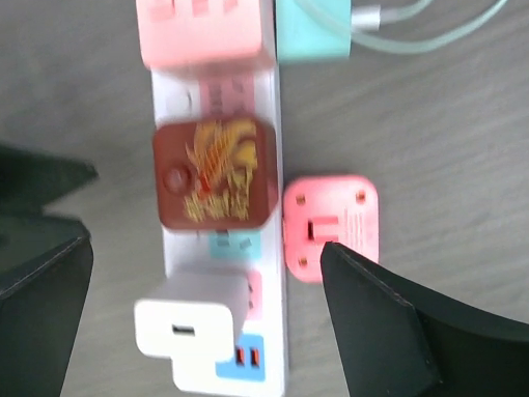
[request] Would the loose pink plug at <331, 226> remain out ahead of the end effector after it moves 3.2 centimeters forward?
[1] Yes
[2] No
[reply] [1]
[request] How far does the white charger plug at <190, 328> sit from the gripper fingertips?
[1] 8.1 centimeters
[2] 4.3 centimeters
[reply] [1]
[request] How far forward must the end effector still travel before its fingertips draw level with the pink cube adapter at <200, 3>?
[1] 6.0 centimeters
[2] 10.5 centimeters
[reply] [2]
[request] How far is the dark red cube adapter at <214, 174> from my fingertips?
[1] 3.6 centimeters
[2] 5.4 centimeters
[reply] [2]
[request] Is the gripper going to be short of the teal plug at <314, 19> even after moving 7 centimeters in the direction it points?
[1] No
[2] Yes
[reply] [2]
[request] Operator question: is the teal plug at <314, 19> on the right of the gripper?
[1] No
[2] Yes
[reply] [2]
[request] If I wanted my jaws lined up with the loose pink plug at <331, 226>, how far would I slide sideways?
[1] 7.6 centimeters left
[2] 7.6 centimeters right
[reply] [2]
